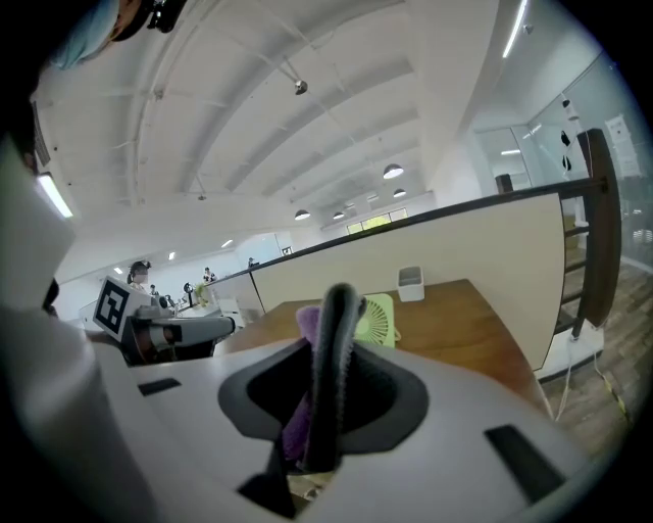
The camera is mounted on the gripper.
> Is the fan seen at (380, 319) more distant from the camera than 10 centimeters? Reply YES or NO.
YES
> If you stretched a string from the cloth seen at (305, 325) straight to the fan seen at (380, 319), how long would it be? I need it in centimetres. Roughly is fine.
24
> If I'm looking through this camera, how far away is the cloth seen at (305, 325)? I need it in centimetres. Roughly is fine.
10
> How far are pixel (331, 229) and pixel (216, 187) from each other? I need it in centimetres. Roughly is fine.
418
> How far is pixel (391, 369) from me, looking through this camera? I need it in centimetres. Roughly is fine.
6
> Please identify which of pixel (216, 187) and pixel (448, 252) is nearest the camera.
pixel (448, 252)
